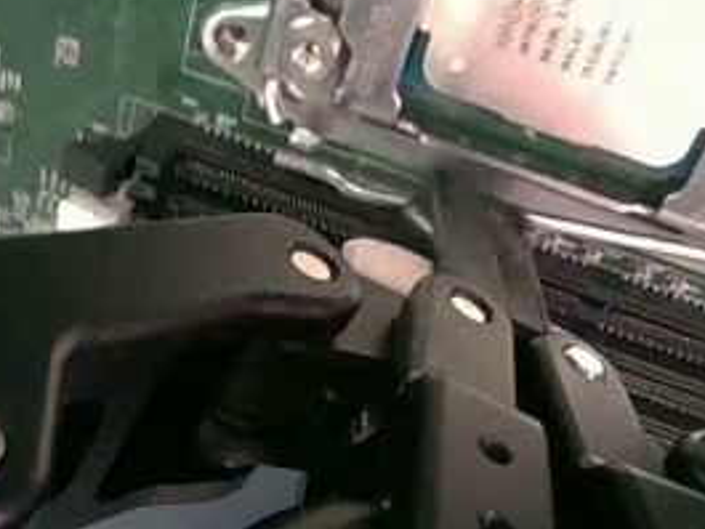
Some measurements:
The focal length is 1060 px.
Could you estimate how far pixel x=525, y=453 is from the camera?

Looks like 93 millimeters.

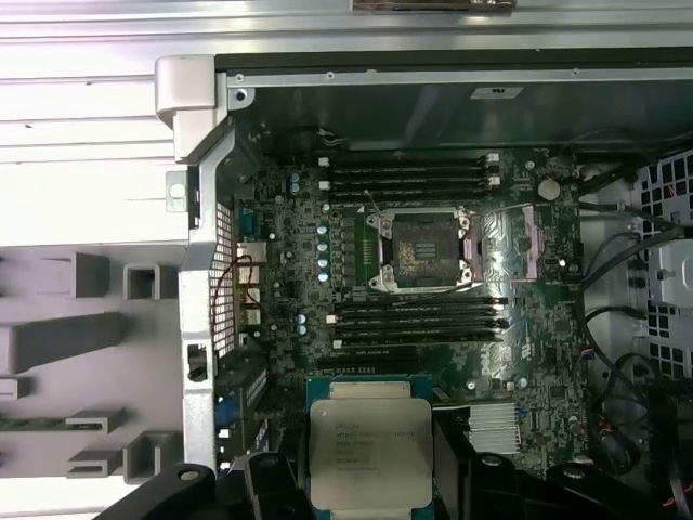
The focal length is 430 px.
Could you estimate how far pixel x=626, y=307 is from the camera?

Looks like 396 millimeters.

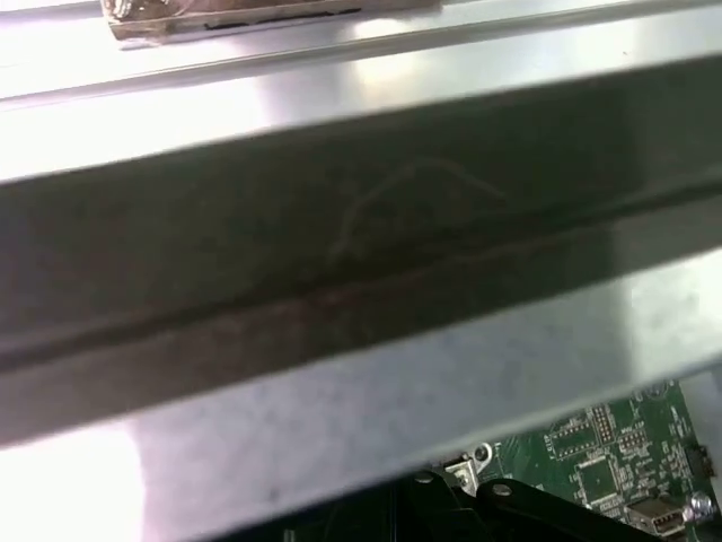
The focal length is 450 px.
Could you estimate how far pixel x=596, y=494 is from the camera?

Looks like 181 millimeters.

